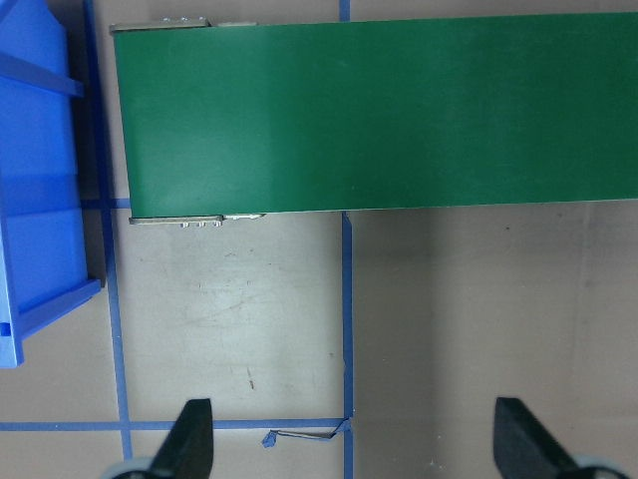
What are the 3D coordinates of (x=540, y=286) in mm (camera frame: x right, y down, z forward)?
(224, 46, 471)

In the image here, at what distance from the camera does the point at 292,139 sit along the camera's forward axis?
0.382 metres

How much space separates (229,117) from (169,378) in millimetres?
282

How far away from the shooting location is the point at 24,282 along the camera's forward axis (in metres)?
0.361

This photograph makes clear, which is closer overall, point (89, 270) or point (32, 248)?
point (32, 248)

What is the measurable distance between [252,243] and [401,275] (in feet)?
0.504

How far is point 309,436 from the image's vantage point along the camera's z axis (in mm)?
496

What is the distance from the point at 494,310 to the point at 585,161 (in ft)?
0.560

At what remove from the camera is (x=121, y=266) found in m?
0.468

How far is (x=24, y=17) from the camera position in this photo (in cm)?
35.8

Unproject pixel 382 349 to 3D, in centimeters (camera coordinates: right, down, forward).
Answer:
(6.3, 11.3, 48.2)

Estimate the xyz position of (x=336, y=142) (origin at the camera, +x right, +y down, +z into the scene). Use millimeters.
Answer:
(12, -82, 382)

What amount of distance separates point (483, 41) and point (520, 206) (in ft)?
0.550

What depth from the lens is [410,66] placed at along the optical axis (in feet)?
1.225

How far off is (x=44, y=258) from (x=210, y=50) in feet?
0.731

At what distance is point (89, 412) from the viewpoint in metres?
0.492

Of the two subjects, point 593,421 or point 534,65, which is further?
point 593,421

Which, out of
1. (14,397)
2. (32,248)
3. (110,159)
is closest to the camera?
(32,248)

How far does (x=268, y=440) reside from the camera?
0.496 metres

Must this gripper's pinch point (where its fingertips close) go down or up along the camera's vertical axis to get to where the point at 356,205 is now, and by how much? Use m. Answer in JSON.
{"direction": "up", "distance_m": 0.088}

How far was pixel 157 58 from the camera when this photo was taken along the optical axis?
0.371 metres

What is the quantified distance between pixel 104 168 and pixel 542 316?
466 millimetres

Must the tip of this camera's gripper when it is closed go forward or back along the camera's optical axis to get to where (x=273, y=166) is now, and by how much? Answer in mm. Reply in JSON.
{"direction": "forward", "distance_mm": 224}

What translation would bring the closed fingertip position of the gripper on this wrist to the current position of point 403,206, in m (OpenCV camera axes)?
(0.056, -0.087, 0.227)

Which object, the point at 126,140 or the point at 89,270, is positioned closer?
the point at 126,140

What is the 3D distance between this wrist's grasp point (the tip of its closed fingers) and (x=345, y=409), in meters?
0.353

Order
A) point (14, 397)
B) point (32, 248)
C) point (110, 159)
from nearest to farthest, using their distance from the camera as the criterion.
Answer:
point (32, 248)
point (110, 159)
point (14, 397)
